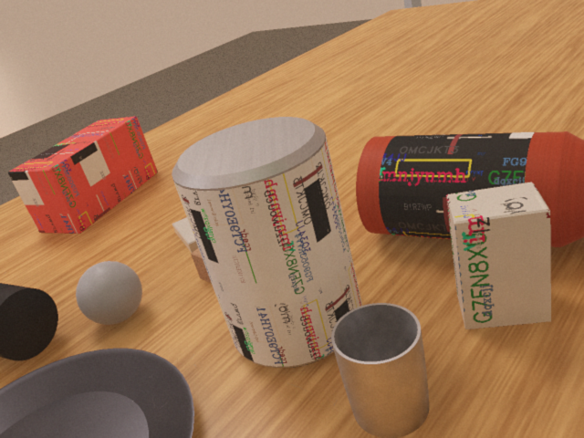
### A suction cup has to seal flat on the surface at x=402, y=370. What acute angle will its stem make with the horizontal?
About 1°.

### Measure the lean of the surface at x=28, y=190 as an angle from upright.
About 0°.

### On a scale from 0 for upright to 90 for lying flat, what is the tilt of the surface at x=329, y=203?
About 0°.

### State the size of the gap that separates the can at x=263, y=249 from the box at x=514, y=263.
About 51 millimetres.

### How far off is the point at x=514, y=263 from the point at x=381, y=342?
About 70 millimetres.

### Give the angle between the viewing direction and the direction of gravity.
About 62°.

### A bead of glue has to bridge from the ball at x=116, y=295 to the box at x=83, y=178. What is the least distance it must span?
About 141 millimetres.

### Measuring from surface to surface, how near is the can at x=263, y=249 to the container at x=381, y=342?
About 24 millimetres.

